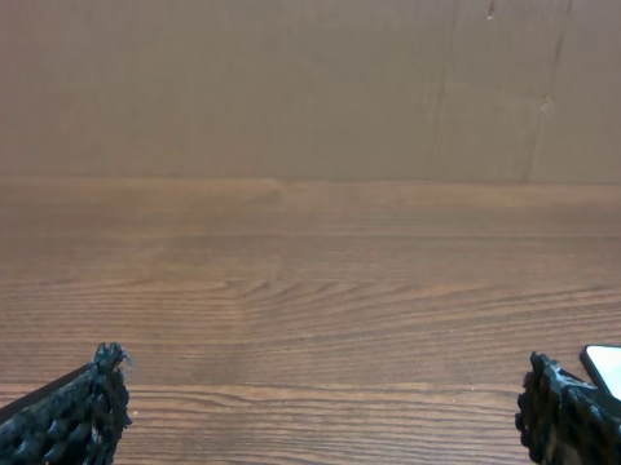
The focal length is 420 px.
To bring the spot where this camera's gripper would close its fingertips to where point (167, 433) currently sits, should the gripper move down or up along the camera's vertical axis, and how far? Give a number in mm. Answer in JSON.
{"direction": "down", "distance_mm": 93}

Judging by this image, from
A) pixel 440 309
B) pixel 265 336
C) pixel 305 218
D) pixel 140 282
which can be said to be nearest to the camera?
pixel 265 336

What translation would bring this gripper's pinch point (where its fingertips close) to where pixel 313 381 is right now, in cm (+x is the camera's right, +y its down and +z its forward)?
(-0.1, 7.4, 20.8)

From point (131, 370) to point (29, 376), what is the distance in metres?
0.07

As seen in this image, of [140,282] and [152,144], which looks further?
[152,144]

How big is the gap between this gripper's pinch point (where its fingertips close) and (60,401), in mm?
52

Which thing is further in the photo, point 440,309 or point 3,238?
point 3,238

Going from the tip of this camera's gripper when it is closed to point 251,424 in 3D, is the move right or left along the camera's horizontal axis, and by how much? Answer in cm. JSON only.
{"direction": "left", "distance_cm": 4.1}

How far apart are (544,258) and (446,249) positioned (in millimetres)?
102

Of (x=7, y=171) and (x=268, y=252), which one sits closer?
(x=268, y=252)

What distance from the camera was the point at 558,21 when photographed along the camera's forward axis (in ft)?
1.69

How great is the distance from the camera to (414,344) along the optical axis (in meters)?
0.33

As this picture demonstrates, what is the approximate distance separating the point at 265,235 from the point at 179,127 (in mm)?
230

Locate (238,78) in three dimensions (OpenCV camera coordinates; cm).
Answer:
(-9.4, -20.5, 56.1)

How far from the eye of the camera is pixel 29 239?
474 millimetres

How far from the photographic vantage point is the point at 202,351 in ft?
1.08

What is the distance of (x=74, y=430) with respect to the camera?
0.08 meters

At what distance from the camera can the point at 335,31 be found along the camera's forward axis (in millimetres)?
530

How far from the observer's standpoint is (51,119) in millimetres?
597

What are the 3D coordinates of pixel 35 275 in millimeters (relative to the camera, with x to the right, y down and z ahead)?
(-265, 42, 416)

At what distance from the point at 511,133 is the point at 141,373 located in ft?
1.81

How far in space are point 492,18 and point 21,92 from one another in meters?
0.63

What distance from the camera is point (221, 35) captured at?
53.7 cm

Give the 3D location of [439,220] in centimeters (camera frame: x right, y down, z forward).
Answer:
(15.9, -1.5, 51.3)

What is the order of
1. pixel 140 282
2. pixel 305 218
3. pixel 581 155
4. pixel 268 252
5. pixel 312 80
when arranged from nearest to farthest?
pixel 140 282 < pixel 268 252 < pixel 305 218 < pixel 312 80 < pixel 581 155

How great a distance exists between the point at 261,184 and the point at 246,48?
0.18 meters

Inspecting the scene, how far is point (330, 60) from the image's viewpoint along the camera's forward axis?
546 mm
